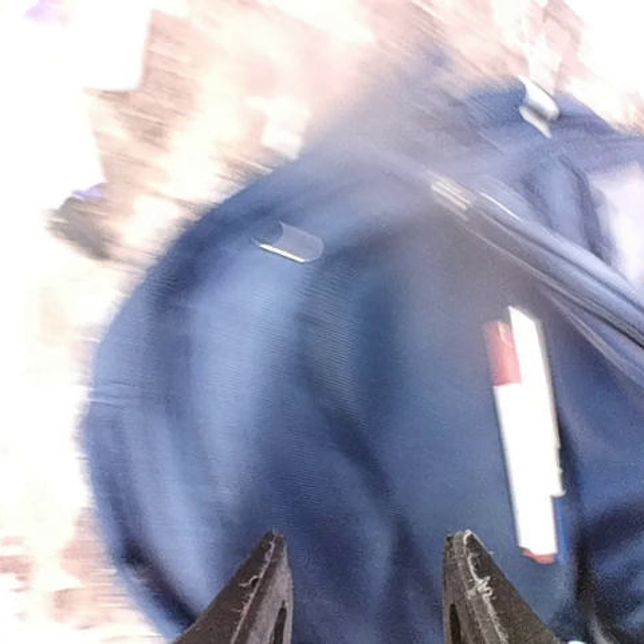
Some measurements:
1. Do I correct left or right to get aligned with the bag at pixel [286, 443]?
left
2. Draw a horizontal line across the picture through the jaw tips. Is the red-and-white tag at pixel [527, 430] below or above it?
above
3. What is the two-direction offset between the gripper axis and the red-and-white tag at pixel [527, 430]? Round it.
right 8 centimetres / down 5 centimetres
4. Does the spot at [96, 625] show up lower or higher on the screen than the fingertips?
lower
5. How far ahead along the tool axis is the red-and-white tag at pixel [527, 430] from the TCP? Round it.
approximately 10 centimetres
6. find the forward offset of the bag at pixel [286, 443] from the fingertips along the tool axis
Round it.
approximately 5 centimetres
